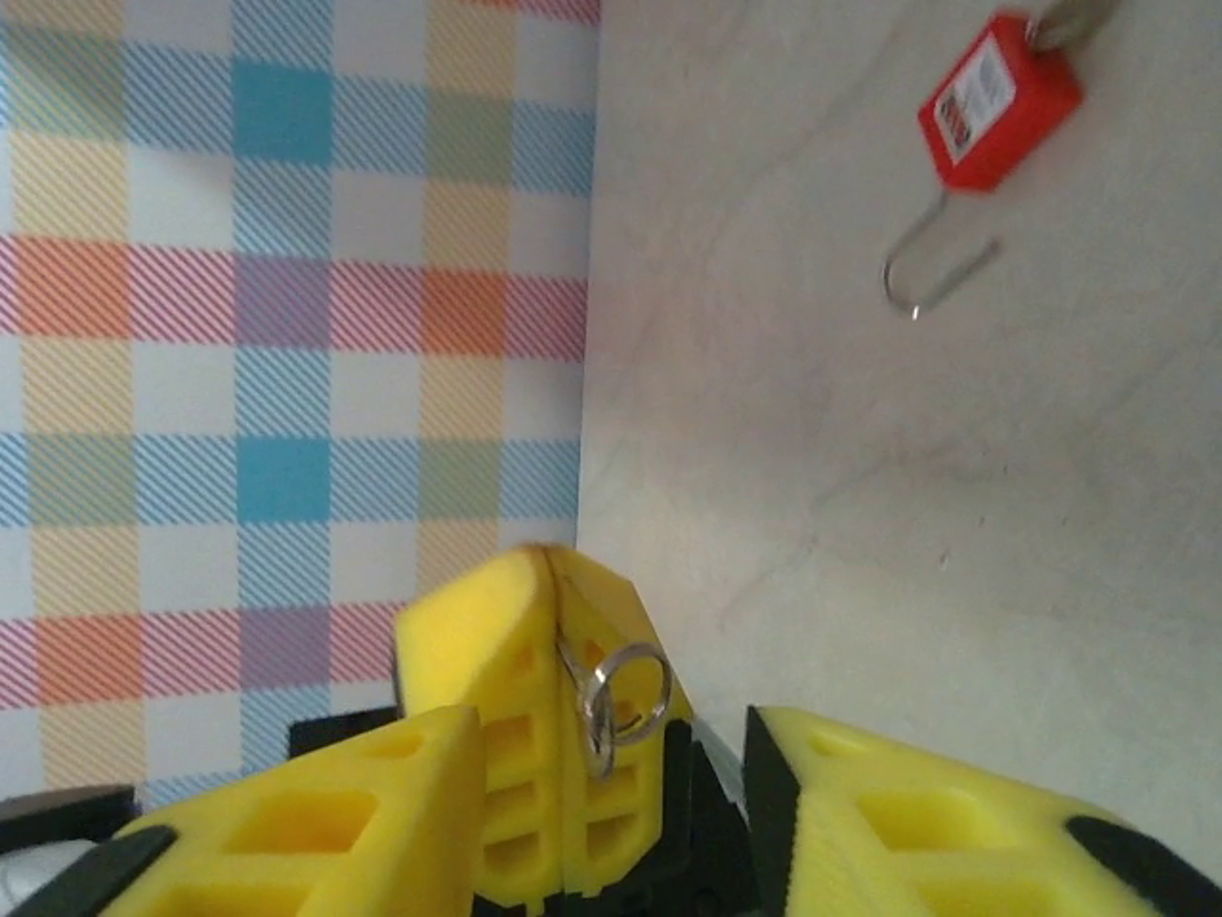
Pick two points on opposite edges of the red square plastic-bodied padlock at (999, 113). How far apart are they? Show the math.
Real size ≈ 4.0 cm
Edges: (955, 68), (1034, 149)
Apparent size = √((1034 - 955)² + (149 - 68)²) = 113 px
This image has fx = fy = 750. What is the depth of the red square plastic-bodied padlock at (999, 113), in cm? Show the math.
Depth = focal length × real size / apparent size = 750 × 4.0 / 113 = 26.5 cm
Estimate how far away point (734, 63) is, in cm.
46.8
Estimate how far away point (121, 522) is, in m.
0.702
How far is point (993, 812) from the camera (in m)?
0.065
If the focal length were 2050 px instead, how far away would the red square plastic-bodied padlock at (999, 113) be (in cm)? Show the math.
Depth = focal length × real size / apparent size = 2050 × 4.0 / 113 = 72.6 cm
